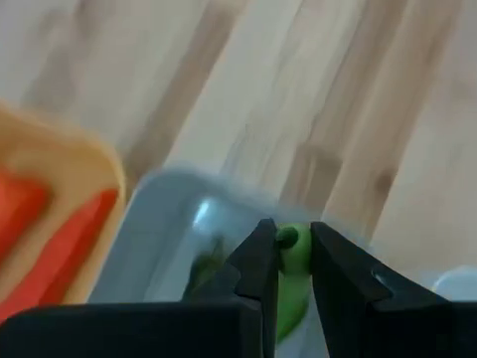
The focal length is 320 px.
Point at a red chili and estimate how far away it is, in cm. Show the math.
Location: (41, 288)
Edge pixels: (31, 269), (64, 296)
Apparent span = sqrt((64 - 31)^2 + (296 - 269)^2) = 43 px
Actual span: about 2.8 cm
Distance = focal length * actual span / apparent span = 320 * 2.8 / 43 = 20.8 cm
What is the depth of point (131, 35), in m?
0.27
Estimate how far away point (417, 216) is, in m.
0.26
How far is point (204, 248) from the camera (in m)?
0.25
